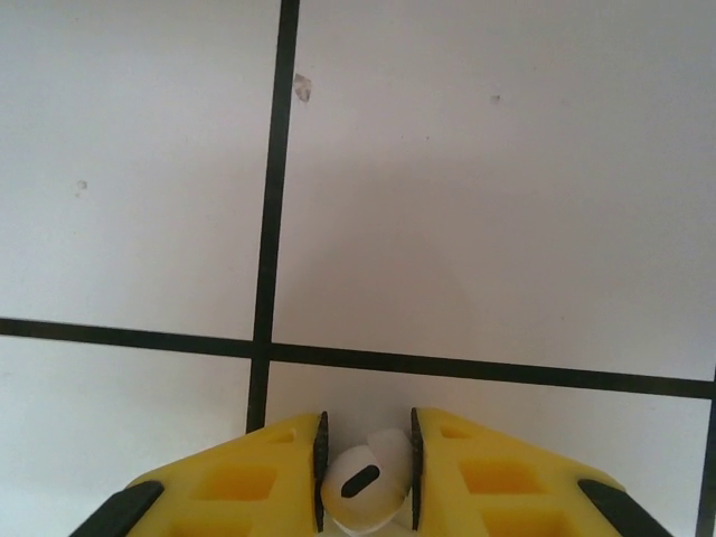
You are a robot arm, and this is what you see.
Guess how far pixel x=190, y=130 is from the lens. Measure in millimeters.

93 mm, roughly.

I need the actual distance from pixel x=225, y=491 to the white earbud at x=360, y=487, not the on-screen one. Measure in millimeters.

Looks like 23 mm.

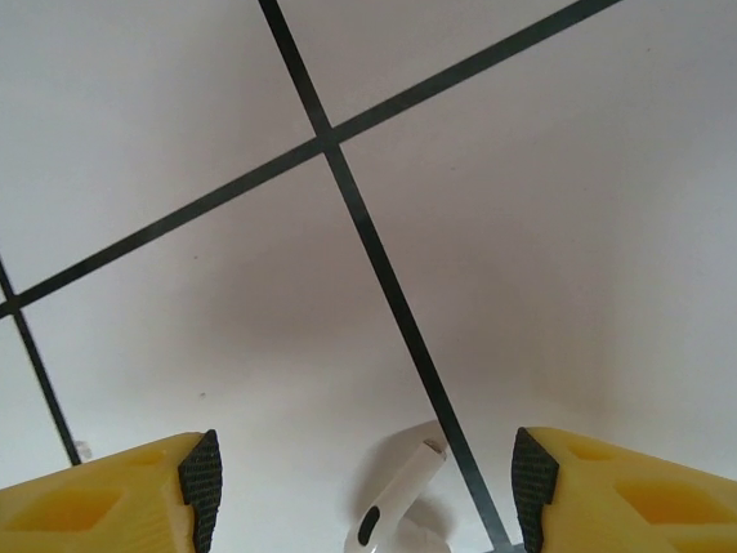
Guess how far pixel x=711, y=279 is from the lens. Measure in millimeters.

100 mm, roughly.

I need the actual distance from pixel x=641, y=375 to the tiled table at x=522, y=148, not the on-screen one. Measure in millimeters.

Looks like 52 mm.

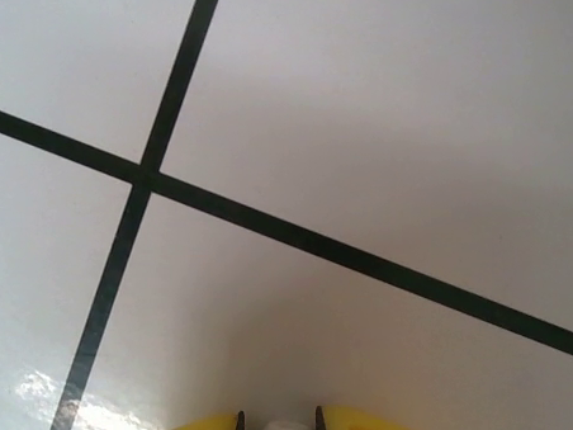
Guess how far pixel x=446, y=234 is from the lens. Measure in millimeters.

90 mm, roughly.

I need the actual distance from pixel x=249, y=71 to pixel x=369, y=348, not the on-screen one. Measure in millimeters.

Looks like 55 mm.

